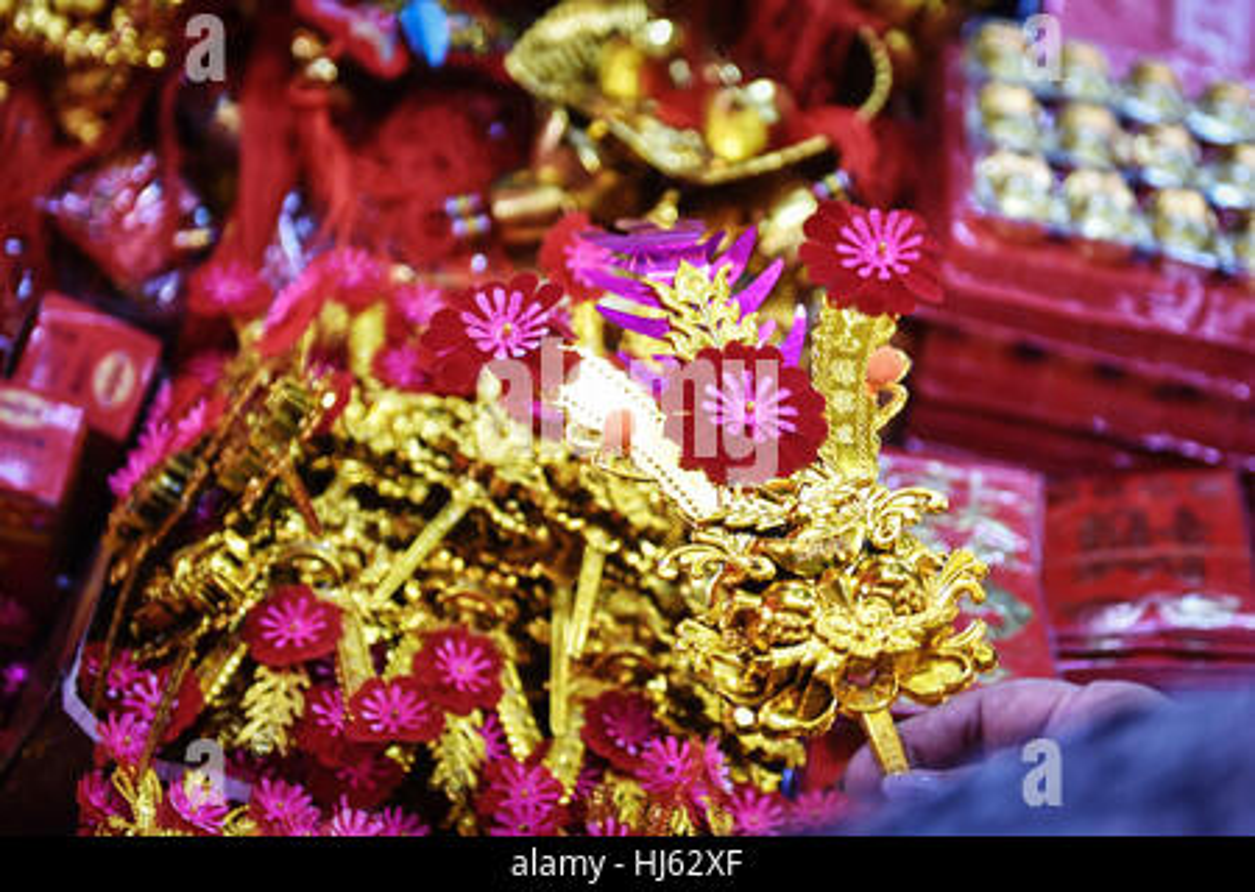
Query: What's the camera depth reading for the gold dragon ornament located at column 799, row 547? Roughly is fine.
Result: 0.53m
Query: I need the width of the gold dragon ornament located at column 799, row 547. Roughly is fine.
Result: 0.07m
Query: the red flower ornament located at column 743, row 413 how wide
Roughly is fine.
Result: 0.04m
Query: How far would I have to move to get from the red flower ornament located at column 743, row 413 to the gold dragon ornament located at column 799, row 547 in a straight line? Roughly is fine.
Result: 0.04m
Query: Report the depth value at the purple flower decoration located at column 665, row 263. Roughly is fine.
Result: 0.57m
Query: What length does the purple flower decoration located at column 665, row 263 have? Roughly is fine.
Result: 0.06m
